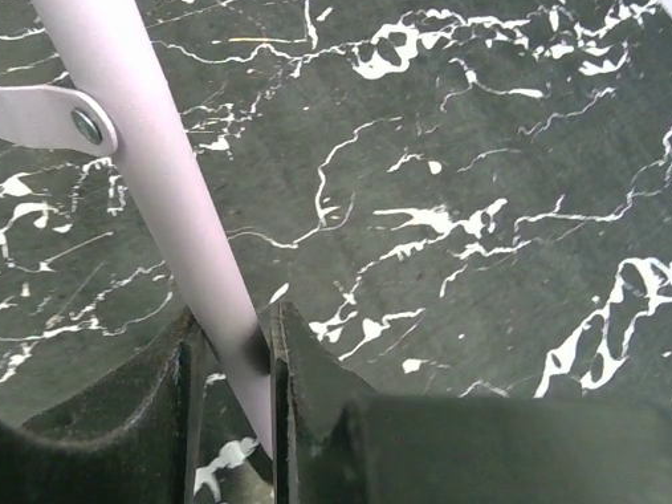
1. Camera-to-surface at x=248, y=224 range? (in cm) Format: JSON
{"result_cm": 22.9}
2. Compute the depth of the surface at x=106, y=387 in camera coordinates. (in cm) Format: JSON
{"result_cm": 8.5}
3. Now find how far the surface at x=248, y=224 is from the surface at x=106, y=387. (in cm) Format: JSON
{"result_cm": 14.7}
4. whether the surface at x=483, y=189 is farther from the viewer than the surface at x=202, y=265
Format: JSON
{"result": true}
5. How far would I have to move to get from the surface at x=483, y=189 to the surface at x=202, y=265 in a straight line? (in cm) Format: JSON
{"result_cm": 18.6}
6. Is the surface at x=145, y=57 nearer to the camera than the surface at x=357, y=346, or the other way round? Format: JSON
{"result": "surface at x=145, y=57"}
